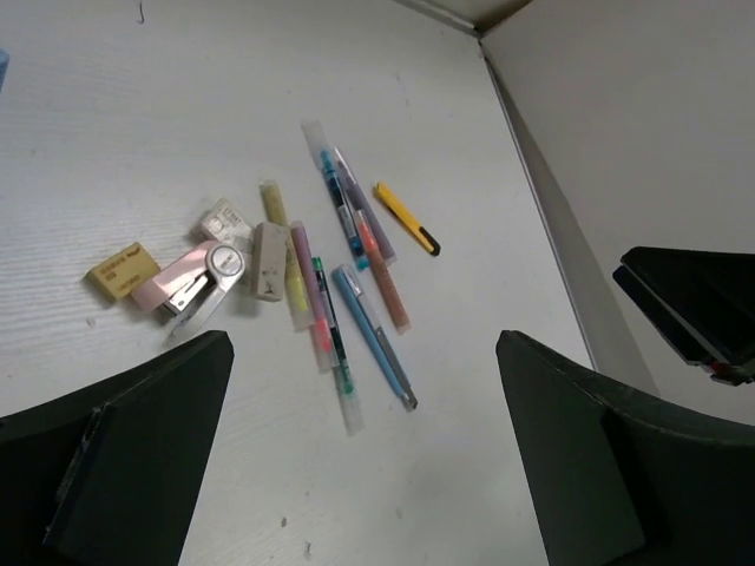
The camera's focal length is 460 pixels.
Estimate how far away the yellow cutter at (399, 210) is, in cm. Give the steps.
Real size ≈ 10.2 cm
Endpoints: (375, 184), (439, 254)
Size in pixels = √((439 − 375)² + (254 − 184)²) = 95 px
Depth = focal length × real size / size in pixels = 460 × 10.2 / 95 = 49.4 cm
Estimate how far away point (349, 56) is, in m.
0.491
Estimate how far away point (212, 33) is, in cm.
37.0
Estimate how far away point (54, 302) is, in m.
0.246
